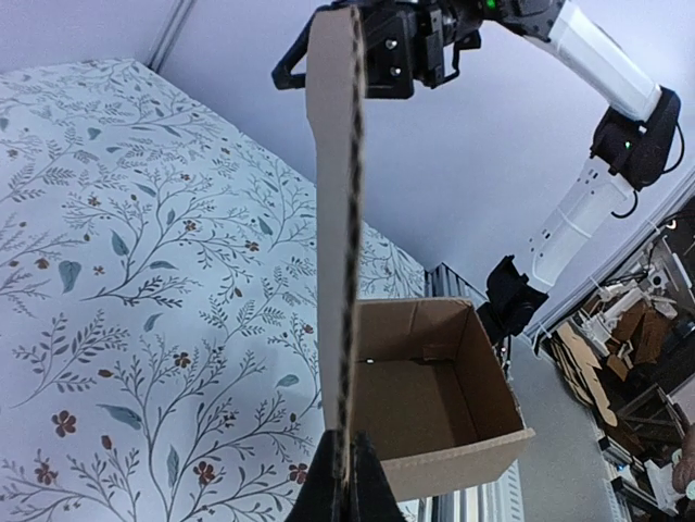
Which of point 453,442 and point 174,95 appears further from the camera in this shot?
point 174,95

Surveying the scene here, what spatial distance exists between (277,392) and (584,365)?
95.2cm

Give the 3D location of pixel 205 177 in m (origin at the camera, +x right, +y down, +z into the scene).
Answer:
(-0.179, -0.099, 0.449)

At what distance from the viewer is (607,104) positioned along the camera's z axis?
0.54 m

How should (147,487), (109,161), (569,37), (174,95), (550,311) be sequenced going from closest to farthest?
(147,487) < (569,37) < (109,161) < (174,95) < (550,311)

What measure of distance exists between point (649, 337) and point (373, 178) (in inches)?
181.70

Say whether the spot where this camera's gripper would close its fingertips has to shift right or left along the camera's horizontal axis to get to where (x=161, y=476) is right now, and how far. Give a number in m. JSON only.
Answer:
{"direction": "left", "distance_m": 0.114}

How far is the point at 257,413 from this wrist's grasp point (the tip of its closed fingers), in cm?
19.6

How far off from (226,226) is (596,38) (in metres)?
0.45

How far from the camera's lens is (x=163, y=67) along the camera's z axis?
2.125 ft

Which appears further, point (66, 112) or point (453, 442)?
point (66, 112)

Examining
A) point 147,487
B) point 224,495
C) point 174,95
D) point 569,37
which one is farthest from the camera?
point 174,95

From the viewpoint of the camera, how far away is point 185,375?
0.25 meters

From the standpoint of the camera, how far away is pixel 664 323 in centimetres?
320.9

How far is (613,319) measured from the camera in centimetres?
112.7

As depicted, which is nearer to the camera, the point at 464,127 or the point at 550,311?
the point at 464,127

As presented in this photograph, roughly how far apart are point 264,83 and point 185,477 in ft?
2.10

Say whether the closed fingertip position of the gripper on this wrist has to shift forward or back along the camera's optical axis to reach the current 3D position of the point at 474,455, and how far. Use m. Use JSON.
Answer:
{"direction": "forward", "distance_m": 0.061}

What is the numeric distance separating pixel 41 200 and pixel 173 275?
149mm

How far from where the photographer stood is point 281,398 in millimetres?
288

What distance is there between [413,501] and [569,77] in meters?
0.69

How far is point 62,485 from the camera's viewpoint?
0.454 ft

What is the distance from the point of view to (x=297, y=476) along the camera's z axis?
24.0 centimetres

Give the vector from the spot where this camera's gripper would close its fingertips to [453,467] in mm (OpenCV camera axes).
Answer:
(53, 51, 63)

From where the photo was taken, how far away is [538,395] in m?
0.58

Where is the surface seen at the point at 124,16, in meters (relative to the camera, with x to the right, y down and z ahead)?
(-0.384, -0.414, 0.475)

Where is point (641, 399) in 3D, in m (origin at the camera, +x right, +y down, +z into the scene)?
(2.718, 1.324, 2.458)
